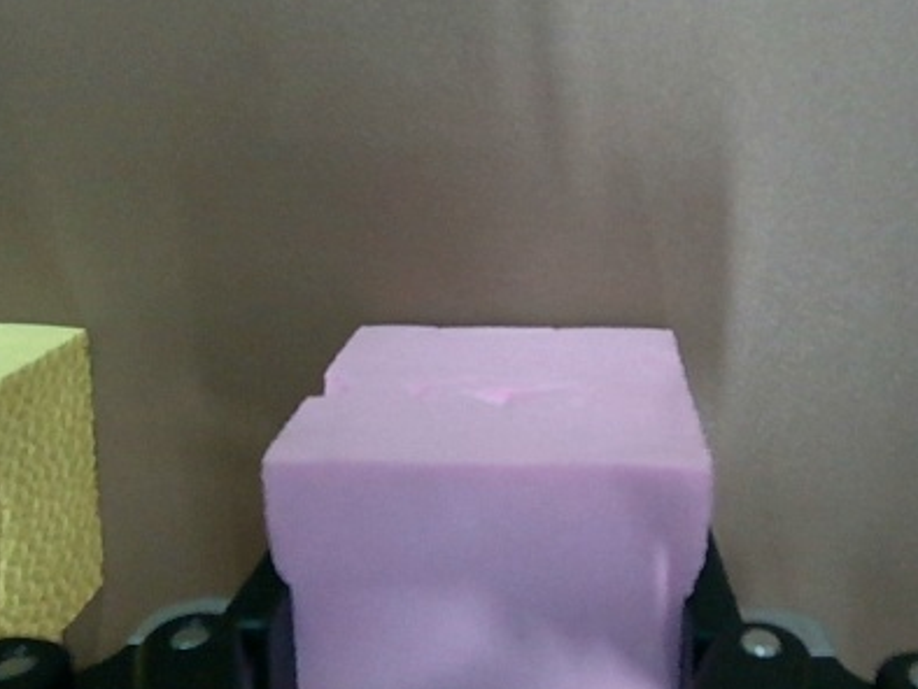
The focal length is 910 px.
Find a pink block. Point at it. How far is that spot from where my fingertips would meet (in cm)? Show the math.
Where the fingertips would meet: pixel (500, 586), depth ≈ 16.4 cm
Pink block: pixel (490, 492), depth ≈ 12.1 cm
Forward = object depth - fingertip depth = 12.1 - 16.4 = -4.3 cm
Right of the fingertips ≈ 0.1 cm
Down from the fingertips ≈ -2.9 cm
Total distance = √(forward² + right² + down²) = √((-4.3)² + 0.1² + (-2.9)²) = 5.2 cm
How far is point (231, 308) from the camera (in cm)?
18.1
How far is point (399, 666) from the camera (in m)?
0.127
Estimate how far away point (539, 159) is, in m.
0.172
